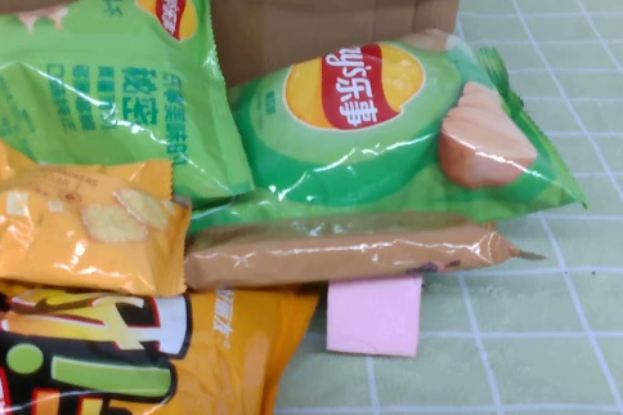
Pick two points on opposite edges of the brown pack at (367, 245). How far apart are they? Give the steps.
Physical span: about 11.5 cm
Endpoints: (186, 259), (503, 235)
Span in the image = sqrt((503 - 186)^2 + (259 - 235)^2) = 318 px
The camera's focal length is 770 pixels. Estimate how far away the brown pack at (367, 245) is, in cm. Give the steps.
Distance = focal length * physical span / span in the image = 770 * 11.5 / 318 = 27.8 cm
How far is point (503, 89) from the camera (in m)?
0.36
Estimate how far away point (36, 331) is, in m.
0.22
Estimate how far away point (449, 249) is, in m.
0.28
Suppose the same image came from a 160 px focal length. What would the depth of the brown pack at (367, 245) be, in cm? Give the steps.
Distance = focal length * physical span / span in the image = 160 * 11.5 / 318 = 5.8 cm
